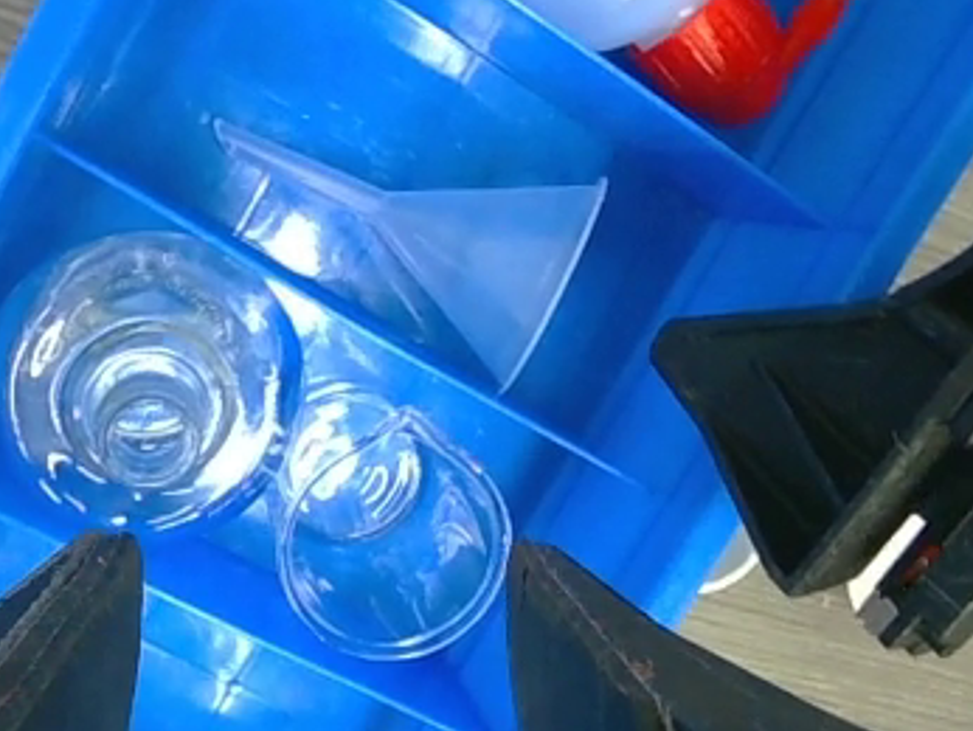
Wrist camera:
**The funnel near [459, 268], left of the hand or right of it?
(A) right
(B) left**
(A) right

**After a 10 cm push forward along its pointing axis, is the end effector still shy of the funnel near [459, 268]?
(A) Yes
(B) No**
(A) Yes

